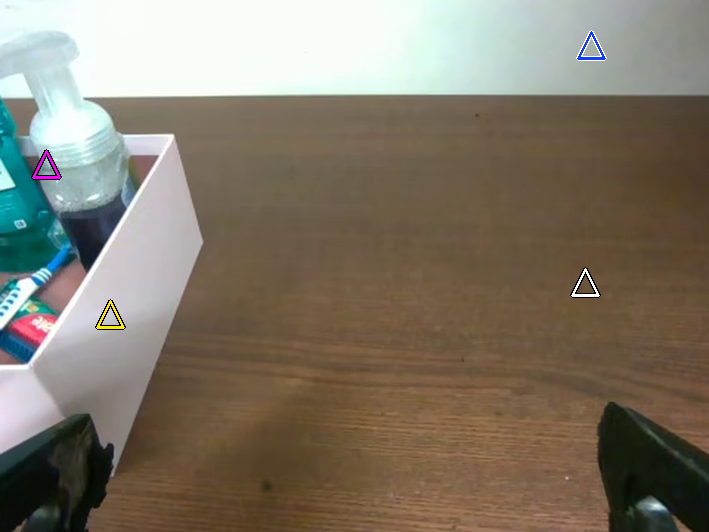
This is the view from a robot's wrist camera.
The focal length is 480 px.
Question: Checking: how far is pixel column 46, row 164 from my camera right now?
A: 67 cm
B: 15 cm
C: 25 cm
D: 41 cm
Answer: C

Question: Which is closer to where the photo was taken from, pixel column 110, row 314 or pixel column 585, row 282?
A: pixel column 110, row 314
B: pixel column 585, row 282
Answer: A

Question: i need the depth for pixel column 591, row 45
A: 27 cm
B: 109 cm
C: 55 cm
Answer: C

